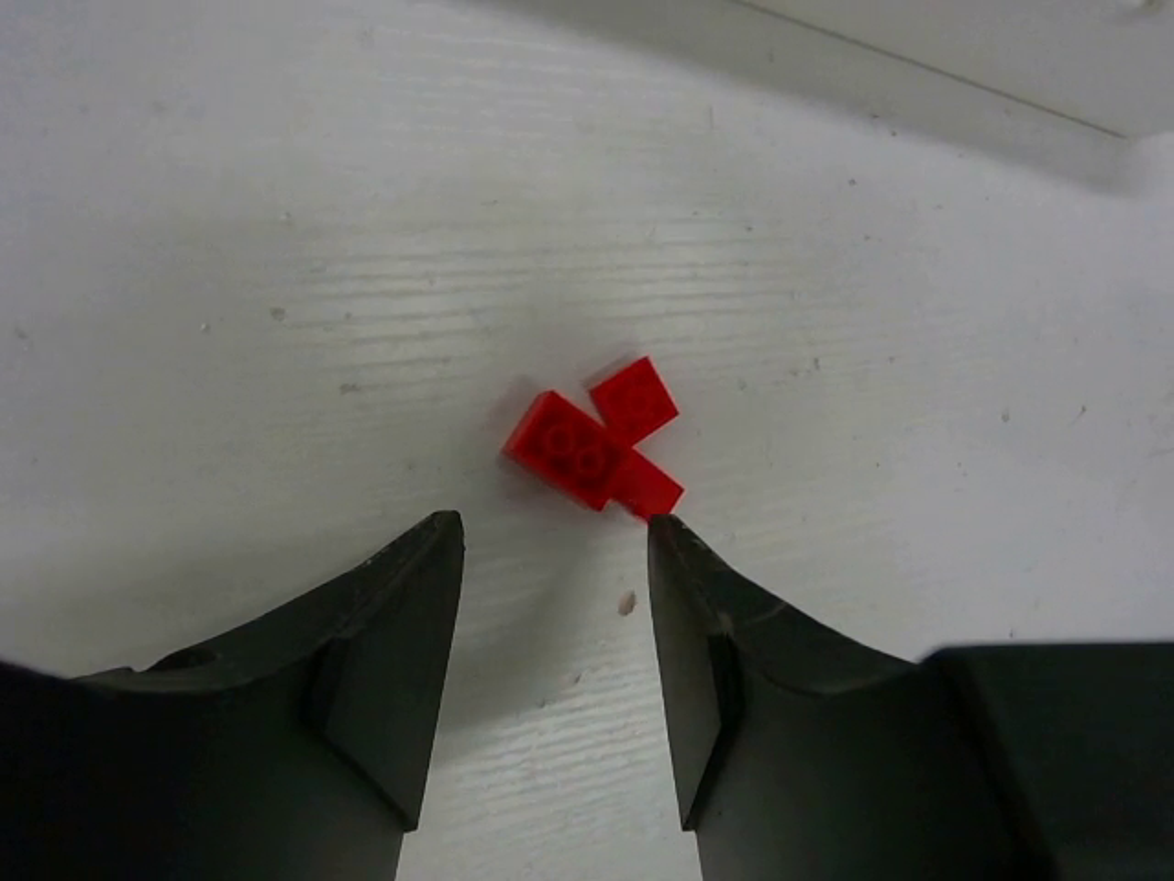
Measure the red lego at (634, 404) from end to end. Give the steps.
True size ≈ 1.6 cm
Edges: (617, 374), (651, 432)
Apparent size = √((651 - 617)² + (432 - 374)²) = 67 px
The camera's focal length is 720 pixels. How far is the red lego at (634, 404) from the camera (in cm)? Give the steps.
Distance from the camera = focal length · true size / apparent size = 720 · 1.6 / 67 = 17.2 cm
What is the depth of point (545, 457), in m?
0.15
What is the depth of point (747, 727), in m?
0.07
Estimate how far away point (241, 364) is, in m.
0.14
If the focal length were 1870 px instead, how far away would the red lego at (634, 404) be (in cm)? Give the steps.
Distance from the camera = focal length · true size / apparent size = 1870 · 1.6 / 67 = 44.7 cm
